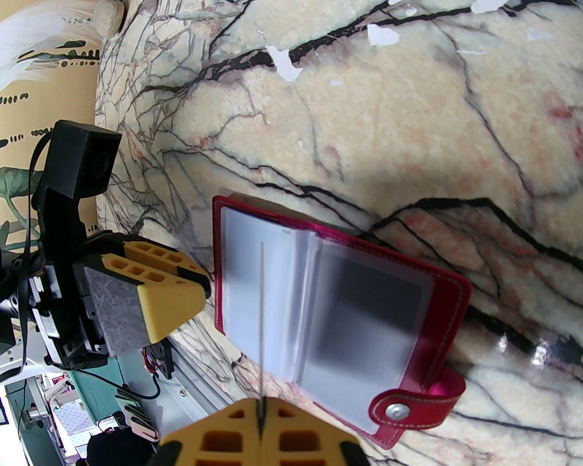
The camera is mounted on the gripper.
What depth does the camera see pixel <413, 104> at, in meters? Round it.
0.10 m

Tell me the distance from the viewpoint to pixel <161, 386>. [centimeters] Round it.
41 cm

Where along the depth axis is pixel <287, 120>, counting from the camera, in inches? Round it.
6 in

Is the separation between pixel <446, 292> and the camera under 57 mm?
No

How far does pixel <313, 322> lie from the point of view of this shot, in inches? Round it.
6 in

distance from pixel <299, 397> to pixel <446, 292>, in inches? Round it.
5 in

